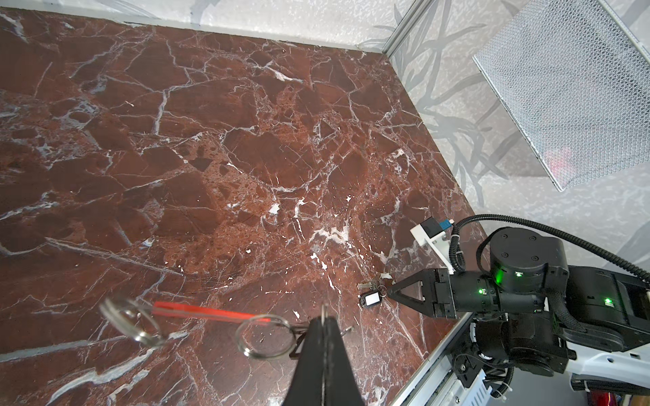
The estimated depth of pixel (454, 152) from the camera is twenty-nine inches.
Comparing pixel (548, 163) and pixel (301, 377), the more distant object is pixel (548, 163).
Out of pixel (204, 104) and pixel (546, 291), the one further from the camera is pixel (204, 104).
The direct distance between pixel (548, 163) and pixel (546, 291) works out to thirteen inches.
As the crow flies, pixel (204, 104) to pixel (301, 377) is seventeen inches.
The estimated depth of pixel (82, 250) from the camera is ten inches.
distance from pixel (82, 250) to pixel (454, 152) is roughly thirty-four inches
